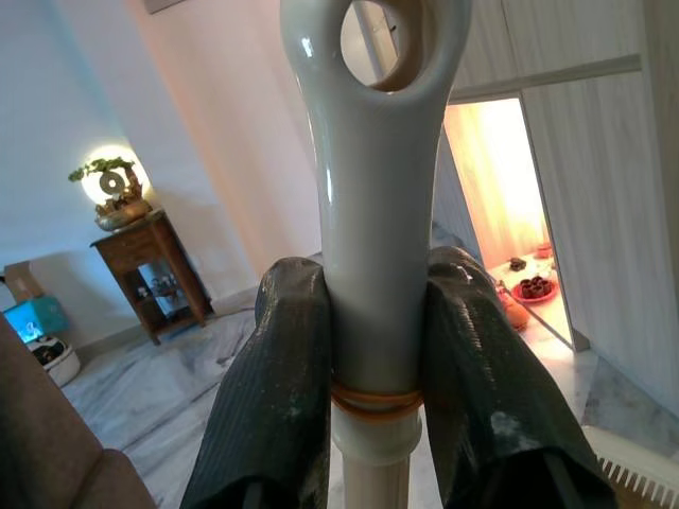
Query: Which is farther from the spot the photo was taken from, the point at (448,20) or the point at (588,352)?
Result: The point at (588,352)
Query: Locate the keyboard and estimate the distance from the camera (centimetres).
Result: The camera can't see the keyboard from here.
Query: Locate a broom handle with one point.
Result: (376,159)
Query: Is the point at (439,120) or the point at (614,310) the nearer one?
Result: The point at (439,120)
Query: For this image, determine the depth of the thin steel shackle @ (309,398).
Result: This image doesn't seem to have a thin steel shackle in it.
